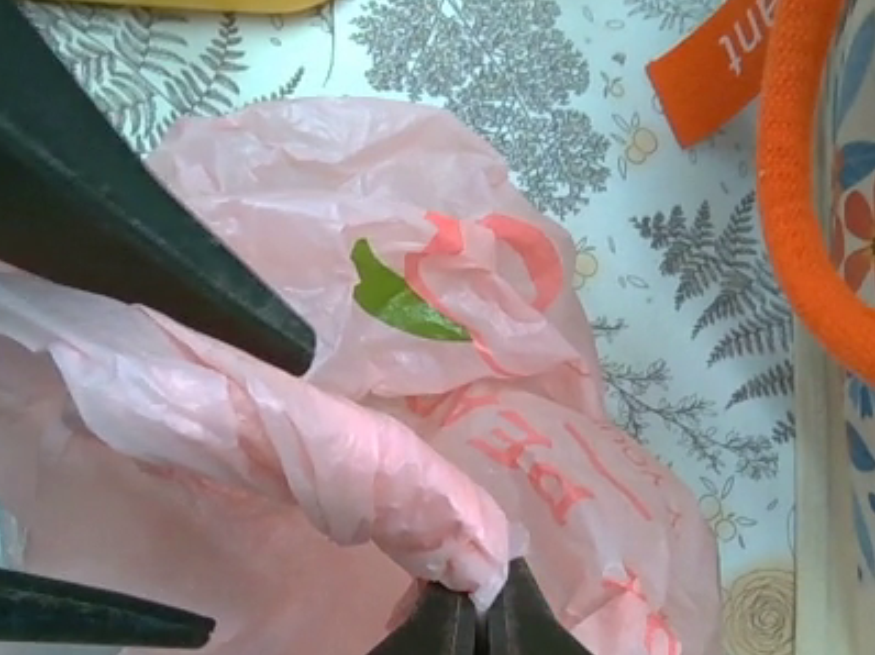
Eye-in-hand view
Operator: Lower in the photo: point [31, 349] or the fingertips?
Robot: The fingertips
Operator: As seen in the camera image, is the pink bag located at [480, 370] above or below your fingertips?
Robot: Above
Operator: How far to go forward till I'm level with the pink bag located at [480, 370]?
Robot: Approx. 7.5 cm
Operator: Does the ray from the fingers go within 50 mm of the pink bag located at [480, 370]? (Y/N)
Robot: Y
